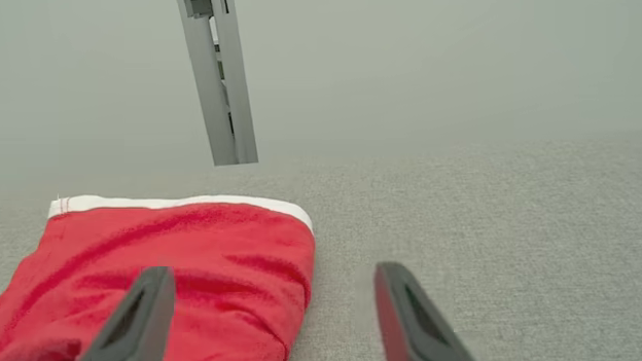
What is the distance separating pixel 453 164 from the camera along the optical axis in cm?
44.7

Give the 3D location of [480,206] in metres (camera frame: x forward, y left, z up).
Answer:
(0.373, -0.111, -0.020)

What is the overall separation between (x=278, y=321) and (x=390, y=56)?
572 mm

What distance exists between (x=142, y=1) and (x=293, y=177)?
43.7 centimetres

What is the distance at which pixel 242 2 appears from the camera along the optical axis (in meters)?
0.716

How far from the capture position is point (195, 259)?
25.3 cm

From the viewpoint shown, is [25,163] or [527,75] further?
[25,163]

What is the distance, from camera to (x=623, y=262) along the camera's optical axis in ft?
0.997

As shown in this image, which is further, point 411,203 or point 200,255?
point 411,203

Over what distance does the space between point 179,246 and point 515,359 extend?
0.176 m

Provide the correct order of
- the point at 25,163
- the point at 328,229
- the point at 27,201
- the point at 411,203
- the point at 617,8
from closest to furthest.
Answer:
the point at 328,229
the point at 411,203
the point at 27,201
the point at 617,8
the point at 25,163

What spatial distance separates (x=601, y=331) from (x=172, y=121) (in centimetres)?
67.5

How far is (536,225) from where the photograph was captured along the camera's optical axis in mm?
345

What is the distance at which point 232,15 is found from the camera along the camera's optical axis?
723mm

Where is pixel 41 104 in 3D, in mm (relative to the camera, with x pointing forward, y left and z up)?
(785, 446, 124)

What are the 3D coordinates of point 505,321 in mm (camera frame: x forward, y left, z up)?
(265, -94, -73)

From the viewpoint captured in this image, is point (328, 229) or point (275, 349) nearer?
point (275, 349)

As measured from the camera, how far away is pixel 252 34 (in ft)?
2.405

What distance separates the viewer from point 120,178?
19.02 inches

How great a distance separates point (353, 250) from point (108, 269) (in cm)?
15.3

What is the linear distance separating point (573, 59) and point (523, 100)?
0.255 feet

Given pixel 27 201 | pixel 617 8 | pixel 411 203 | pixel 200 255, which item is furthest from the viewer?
pixel 617 8

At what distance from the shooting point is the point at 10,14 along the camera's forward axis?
72.7 centimetres
